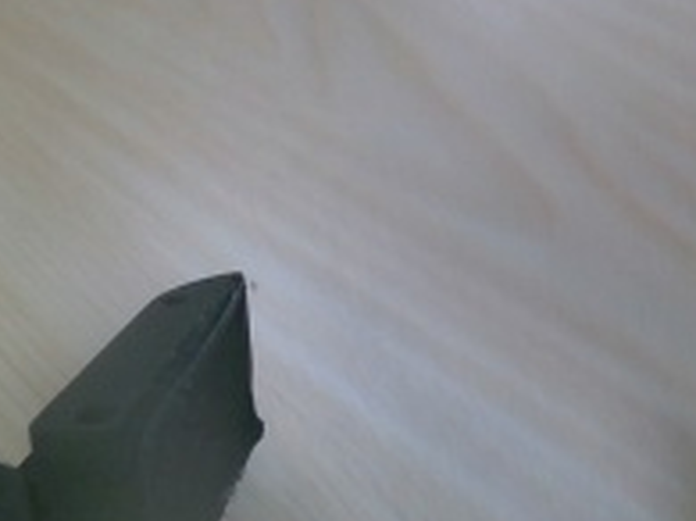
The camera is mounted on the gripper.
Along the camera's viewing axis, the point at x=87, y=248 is 15 cm out.
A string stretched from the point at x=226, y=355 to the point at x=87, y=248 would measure 7 cm.
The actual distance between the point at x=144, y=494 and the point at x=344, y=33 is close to 12 cm.
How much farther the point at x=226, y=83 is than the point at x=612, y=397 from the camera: 5 cm.
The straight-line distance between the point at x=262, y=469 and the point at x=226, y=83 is 8 cm.
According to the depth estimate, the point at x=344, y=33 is 17 cm from the camera.
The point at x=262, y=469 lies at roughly 12 cm from the camera.
